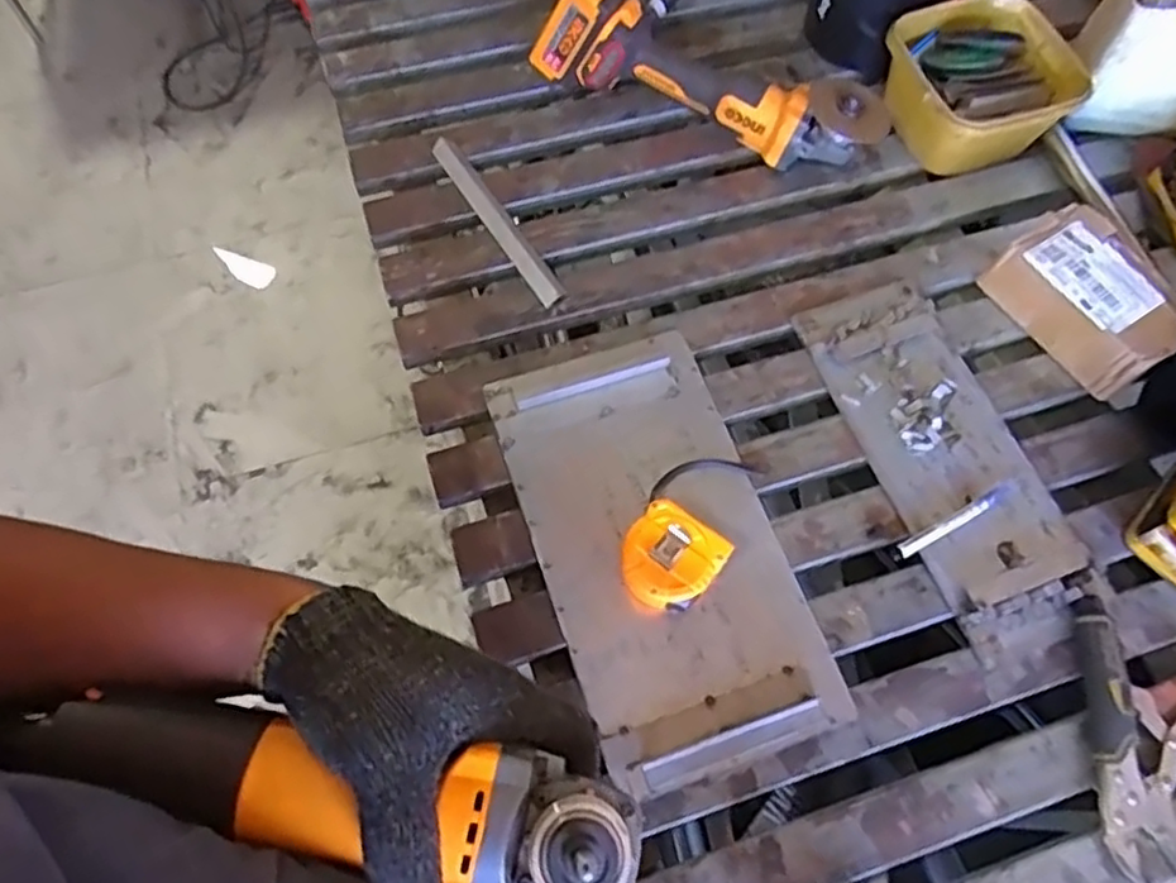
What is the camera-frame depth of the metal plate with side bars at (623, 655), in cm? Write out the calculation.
Opposite edges: (590, 353), (742, 763)
Actual size across the line of sight ≈ 37.9 cm
Apparent size = √((742 - 590)² + (763 - 353)²) = 437 px
Focal length ≈ 790 px
Distance from the camera = focal length · actual size / apparent size = 790 · 37.9 / 437 = 68.5 cm
